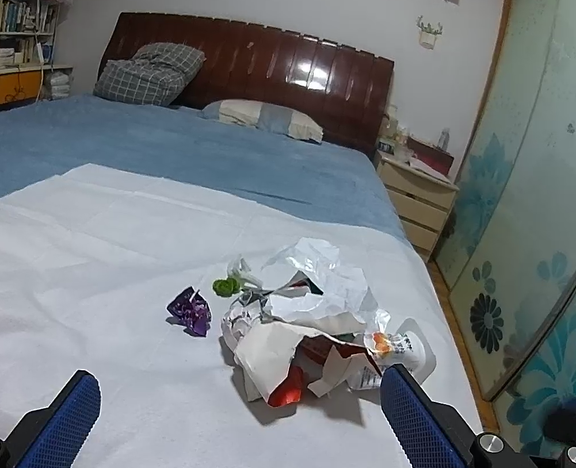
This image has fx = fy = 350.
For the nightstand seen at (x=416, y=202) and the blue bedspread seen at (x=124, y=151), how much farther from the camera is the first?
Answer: Close to 3.5 feet.
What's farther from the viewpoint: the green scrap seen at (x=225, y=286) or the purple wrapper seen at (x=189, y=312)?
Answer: The more distant is the green scrap.
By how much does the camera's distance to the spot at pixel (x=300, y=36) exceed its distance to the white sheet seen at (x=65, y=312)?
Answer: About 5.9 feet.
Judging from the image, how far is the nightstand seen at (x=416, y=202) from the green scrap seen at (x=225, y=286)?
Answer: About 6.1 feet apart.
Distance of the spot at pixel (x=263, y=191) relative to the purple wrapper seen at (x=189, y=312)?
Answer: Around 1.9 feet, point to point.
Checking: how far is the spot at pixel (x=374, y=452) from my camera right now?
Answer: The camera is 0.8 feet from the spot at pixel (x=374, y=452).
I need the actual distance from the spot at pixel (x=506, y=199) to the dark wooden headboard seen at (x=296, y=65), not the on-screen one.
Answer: They're about 4.9 feet apart.
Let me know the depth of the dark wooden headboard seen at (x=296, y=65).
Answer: I'd say 7.0 feet.
